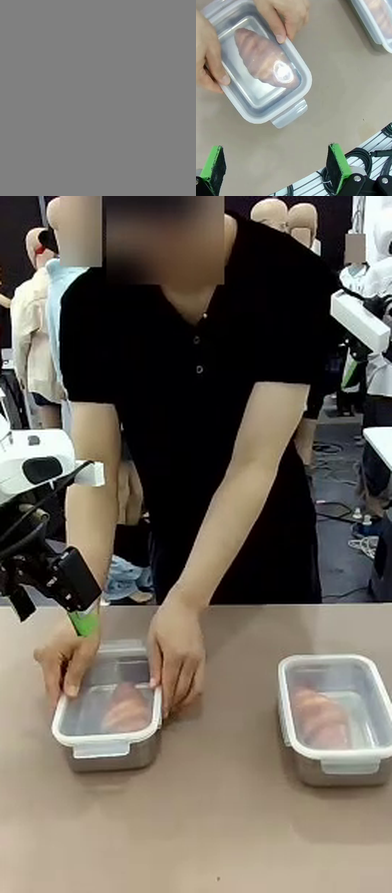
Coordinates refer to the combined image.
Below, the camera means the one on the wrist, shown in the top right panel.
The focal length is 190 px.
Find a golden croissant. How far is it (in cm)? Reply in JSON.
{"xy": [262, 60], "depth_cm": 31.1}
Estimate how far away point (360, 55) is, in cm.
36.5
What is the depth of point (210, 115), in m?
0.366
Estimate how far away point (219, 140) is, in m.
0.374
